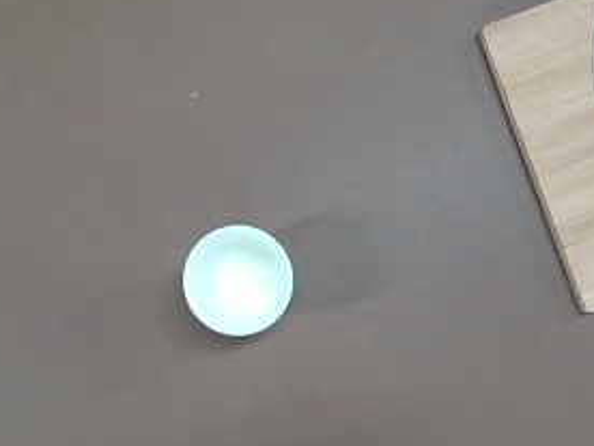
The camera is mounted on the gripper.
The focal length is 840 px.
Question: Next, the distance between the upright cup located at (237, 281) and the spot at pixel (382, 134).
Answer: The distance is about 0.171 metres.

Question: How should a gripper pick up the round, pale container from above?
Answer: Lower the open jaws over its rim and close them gently on opposite sides of the wall.

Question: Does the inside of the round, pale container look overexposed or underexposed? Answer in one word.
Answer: Overexposed

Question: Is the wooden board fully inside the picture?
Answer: No, it's cut off.

